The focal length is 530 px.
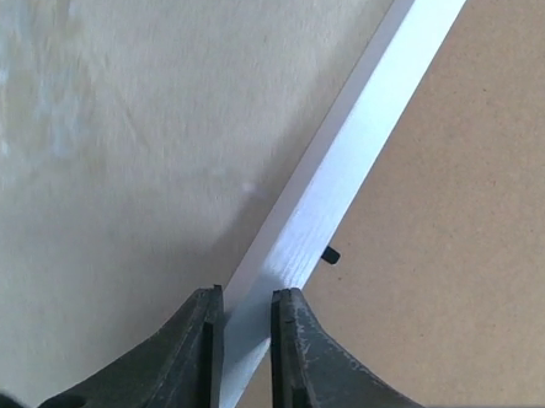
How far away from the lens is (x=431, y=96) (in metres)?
0.17

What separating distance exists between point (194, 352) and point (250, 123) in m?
0.07

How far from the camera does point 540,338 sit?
199 millimetres

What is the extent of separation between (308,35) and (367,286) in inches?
3.18

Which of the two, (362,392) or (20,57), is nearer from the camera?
(362,392)

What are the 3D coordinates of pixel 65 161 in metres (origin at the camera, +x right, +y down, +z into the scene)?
(-0.053, -0.011, 0.137)

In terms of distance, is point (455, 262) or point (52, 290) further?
point (455, 262)

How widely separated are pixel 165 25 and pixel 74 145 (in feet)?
0.13

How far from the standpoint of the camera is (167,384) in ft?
0.27

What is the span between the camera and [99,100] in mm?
138

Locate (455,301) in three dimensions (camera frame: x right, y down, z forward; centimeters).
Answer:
(6.4, 3.4, 18.4)

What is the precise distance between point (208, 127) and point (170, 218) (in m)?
0.03

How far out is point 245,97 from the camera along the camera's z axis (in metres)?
0.15

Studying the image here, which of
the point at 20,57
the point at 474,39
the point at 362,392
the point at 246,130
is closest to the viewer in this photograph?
the point at 362,392

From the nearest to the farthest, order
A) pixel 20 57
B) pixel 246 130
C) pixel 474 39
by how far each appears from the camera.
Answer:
pixel 20 57, pixel 246 130, pixel 474 39

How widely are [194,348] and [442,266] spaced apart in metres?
0.11

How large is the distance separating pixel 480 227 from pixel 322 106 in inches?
2.85

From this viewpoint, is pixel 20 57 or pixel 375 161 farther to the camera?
pixel 375 161

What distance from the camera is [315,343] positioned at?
0.335 feet

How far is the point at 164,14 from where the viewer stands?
0.14 metres

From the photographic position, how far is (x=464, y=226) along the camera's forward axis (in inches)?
7.14

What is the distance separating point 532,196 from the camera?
190 millimetres

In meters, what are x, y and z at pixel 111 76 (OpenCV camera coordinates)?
(-0.042, -0.033, 0.138)
